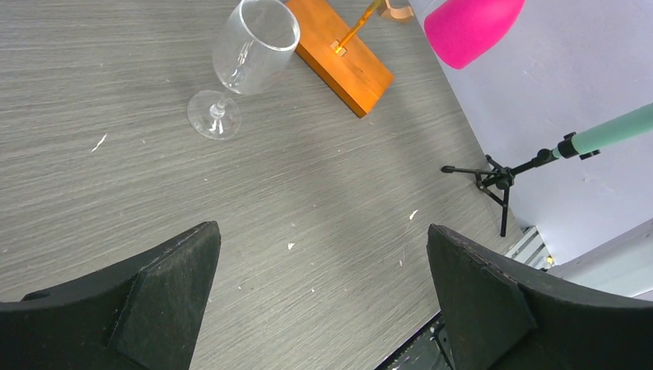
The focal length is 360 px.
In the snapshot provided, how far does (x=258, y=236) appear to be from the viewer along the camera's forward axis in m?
0.432

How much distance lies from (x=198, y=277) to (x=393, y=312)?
430 mm

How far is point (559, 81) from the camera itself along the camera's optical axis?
651 mm

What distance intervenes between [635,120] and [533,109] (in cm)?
24.4

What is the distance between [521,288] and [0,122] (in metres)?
0.441

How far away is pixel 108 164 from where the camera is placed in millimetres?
370

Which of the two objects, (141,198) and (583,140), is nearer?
(141,198)

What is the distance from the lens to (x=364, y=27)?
677 millimetres

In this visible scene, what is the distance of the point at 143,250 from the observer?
36.3 centimetres

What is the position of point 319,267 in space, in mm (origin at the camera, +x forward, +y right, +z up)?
(463, -10, -107)

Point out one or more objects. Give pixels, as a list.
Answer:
- clear wine glass (252, 45)

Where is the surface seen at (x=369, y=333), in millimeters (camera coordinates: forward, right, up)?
(470, 57, -197)

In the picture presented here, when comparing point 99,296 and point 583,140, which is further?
point 583,140

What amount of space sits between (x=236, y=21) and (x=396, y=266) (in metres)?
0.394

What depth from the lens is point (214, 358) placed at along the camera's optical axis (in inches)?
14.35

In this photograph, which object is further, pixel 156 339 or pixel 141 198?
pixel 141 198

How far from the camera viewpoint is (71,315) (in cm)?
6.4

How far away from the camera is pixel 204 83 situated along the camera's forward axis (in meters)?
0.460
